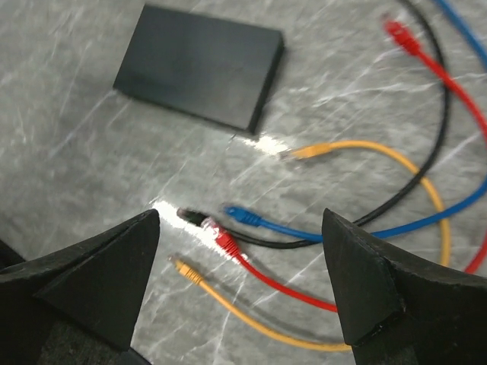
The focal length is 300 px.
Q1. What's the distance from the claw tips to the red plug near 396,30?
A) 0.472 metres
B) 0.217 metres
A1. B)

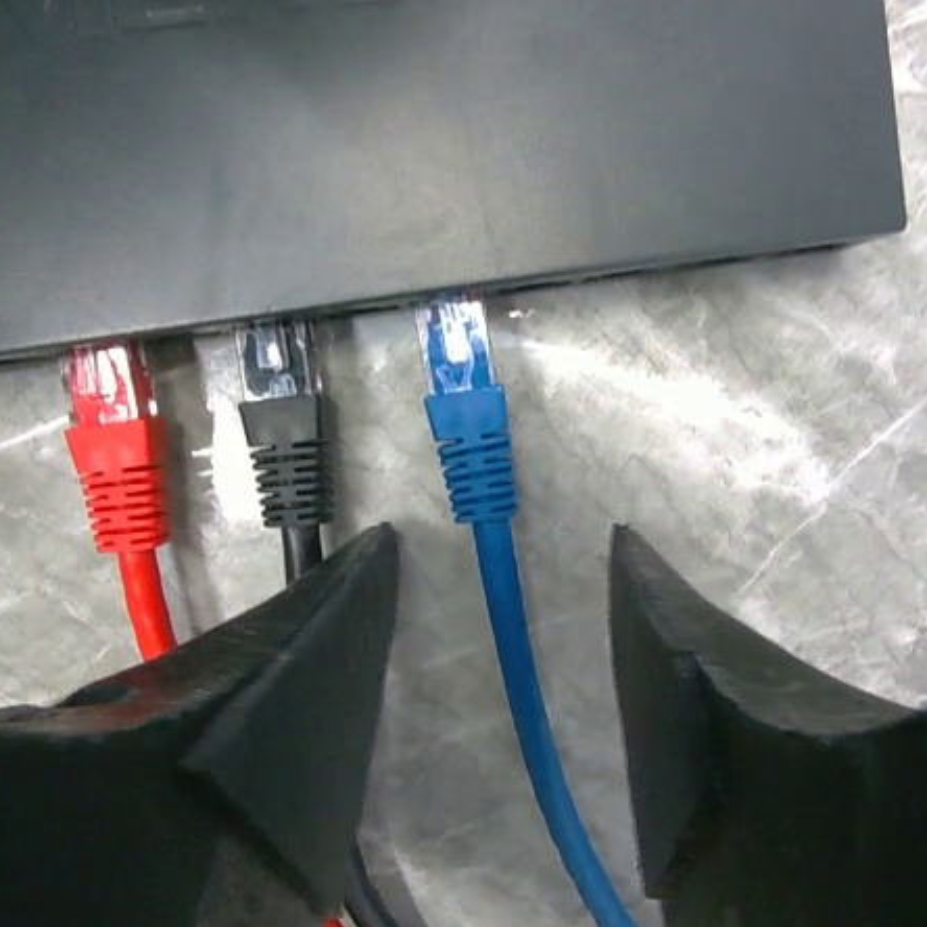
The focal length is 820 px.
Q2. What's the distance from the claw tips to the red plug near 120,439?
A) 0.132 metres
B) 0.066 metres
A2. B)

